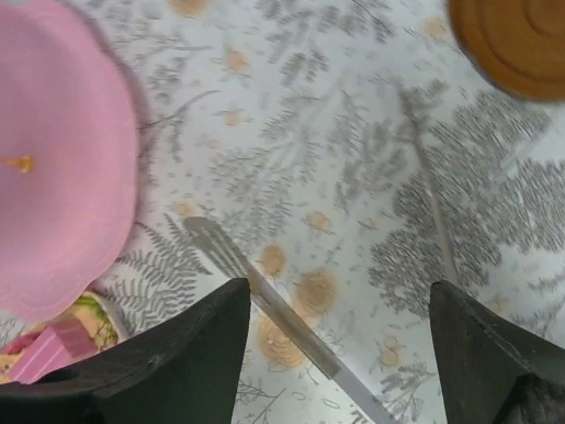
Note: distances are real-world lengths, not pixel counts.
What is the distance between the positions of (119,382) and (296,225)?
265mm

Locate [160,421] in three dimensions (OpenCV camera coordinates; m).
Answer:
(-0.020, 0.035, 0.080)

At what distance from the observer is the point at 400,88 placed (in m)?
0.305

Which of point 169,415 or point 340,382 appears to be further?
point 340,382

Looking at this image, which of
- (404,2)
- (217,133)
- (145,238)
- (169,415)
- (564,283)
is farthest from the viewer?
(145,238)

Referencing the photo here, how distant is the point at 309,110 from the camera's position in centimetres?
33.1

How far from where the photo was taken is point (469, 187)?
28.8 cm

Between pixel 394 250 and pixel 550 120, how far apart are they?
124mm

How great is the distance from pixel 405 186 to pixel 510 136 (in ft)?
0.234

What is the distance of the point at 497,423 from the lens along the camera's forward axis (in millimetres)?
80

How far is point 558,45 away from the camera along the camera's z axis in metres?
0.252

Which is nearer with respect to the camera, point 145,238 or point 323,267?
point 323,267

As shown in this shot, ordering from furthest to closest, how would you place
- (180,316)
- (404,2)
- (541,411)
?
(404,2)
(180,316)
(541,411)

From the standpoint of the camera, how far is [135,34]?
38.9cm

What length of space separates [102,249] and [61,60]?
0.514 feet

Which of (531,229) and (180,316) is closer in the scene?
(180,316)

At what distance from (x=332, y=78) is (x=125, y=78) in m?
0.171

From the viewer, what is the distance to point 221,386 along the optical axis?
116mm

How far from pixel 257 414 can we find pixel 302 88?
0.783ft

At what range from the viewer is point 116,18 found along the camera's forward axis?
0.396m

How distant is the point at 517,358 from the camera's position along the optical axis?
0.258 feet

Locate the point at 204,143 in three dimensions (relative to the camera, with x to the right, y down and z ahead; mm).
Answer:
(-56, -51, 365)

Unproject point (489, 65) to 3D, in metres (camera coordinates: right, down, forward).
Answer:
(0.121, -0.086, 0.267)
